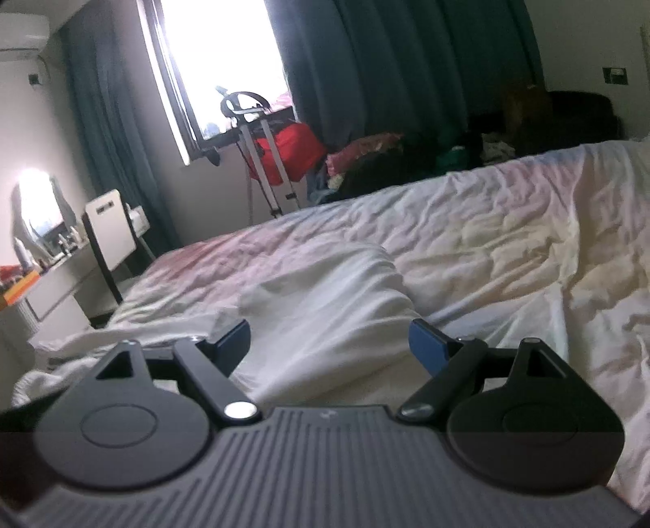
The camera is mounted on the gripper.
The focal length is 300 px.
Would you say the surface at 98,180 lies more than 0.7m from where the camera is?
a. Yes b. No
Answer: a.
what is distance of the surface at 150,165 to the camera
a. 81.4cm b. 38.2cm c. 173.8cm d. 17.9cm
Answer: c.
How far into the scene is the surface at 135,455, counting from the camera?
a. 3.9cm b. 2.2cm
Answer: a.
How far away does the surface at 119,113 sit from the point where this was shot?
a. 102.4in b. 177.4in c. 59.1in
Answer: c.
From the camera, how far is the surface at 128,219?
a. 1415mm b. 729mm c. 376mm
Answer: a.
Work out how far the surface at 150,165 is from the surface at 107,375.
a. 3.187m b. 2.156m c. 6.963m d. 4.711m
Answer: b.
